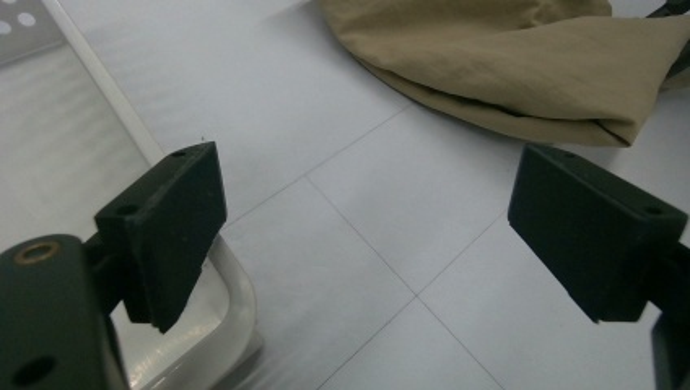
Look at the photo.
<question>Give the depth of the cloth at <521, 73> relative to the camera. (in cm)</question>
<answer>Roughly 20.4 centimeters from the viewpoint.</answer>
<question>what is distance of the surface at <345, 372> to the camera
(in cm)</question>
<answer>The camera is 15.8 centimeters from the surface at <345, 372>.</answer>
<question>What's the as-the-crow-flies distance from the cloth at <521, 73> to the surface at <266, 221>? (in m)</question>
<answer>Around 0.169 meters, point to point.</answer>
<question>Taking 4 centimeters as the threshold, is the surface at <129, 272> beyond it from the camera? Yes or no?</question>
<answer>Yes.</answer>
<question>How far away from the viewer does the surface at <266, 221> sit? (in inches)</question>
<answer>7.6 inches or so.</answer>
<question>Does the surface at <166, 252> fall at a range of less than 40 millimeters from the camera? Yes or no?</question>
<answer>No.</answer>
